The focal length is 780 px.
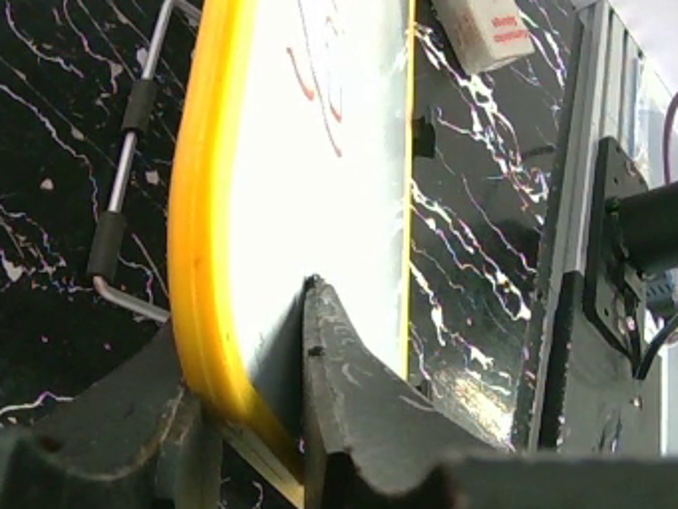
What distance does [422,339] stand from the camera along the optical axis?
419mm

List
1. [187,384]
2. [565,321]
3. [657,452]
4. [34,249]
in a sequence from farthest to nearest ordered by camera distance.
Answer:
[657,452], [565,321], [34,249], [187,384]

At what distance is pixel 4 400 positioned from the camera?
24.3 centimetres

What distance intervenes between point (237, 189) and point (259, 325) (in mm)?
23

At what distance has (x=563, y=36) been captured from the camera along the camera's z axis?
70.7 cm

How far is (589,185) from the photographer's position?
0.610 metres

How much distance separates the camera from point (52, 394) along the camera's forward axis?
0.255 metres

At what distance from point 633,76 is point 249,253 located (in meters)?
0.783

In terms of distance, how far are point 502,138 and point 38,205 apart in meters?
0.367

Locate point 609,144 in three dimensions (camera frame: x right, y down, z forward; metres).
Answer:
(0.219, -0.091, 0.649)

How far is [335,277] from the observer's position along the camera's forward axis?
17.2cm

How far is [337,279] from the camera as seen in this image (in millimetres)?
171

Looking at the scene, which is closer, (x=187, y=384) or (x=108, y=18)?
(x=187, y=384)

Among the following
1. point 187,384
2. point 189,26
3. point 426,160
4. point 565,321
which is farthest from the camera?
point 565,321

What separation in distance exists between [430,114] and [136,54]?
0.707 ft

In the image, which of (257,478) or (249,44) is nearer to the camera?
(249,44)

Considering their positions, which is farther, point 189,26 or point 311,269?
point 189,26

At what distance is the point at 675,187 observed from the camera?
59.0cm

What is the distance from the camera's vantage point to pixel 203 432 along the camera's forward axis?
103 mm

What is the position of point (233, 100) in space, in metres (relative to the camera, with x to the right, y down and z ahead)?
(-0.013, -0.019, 0.093)

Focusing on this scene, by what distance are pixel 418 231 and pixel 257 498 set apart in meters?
0.190

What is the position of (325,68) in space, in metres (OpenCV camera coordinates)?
(-0.003, -0.039, 0.160)

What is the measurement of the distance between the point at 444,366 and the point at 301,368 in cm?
30.7
